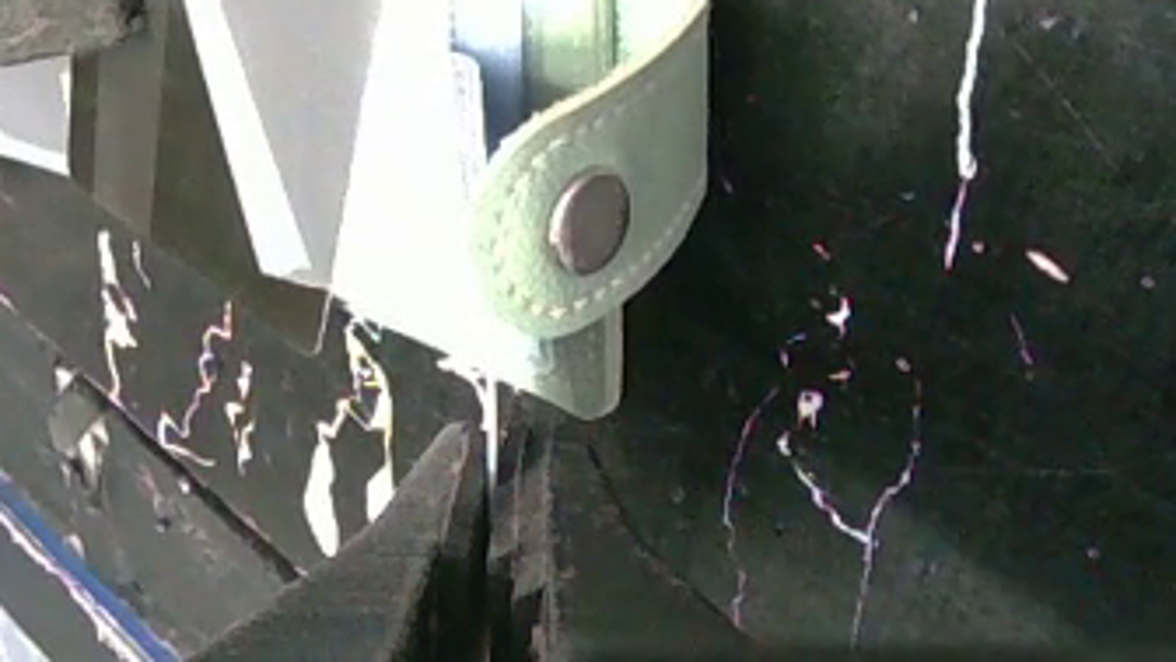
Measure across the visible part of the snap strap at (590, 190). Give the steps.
True size ≈ 3.8 cm
Opposite edges: (512, 320), (706, 0)
Size in pixels = √((706 − 512)² + (320 − 0)²) = 374 px
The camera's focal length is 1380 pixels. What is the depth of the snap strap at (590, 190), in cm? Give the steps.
Distance = focal length × true size / size in pixels = 1380 × 3.8 / 374 = 14.0 cm
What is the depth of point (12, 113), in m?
0.25
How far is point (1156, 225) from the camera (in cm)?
12.3
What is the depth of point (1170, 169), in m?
0.12
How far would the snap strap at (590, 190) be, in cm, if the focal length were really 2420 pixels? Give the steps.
Distance = focal length × true size / size in pixels = 2420 × 3.8 / 374 = 24.6 cm
